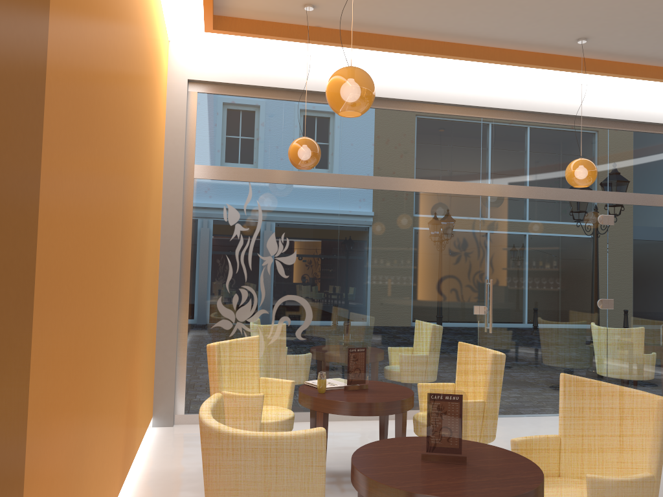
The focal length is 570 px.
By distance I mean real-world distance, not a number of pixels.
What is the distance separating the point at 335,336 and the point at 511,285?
212cm

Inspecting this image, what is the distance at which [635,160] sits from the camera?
22.8ft

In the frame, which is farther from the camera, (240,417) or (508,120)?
(508,120)

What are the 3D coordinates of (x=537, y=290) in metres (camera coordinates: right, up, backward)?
(2.37, -0.49, -6.63)

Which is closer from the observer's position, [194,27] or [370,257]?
[194,27]

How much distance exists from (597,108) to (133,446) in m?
6.12

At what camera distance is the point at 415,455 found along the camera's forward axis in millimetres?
2770

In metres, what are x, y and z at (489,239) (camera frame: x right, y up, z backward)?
(1.80, 0.11, -6.54)

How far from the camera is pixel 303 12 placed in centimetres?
539

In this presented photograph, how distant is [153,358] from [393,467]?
3.51 meters

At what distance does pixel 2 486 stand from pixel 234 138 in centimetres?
480

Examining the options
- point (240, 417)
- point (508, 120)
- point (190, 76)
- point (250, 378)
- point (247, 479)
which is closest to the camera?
point (247, 479)

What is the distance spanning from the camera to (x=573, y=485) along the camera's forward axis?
9.99ft

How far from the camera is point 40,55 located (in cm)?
175

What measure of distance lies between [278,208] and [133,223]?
235cm

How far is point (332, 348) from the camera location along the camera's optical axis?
6123 millimetres

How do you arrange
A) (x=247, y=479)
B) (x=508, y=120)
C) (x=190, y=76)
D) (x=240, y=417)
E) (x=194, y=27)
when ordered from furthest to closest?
(x=508, y=120) → (x=190, y=76) → (x=194, y=27) → (x=240, y=417) → (x=247, y=479)

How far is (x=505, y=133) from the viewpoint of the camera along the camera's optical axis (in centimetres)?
663

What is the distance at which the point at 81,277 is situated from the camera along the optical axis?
2.41 metres

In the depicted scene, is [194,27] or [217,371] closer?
[217,371]

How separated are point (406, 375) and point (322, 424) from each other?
2.45 metres

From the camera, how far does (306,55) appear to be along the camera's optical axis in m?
6.11

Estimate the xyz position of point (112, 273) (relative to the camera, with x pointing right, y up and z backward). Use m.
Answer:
(-1.19, -0.14, -3.13)
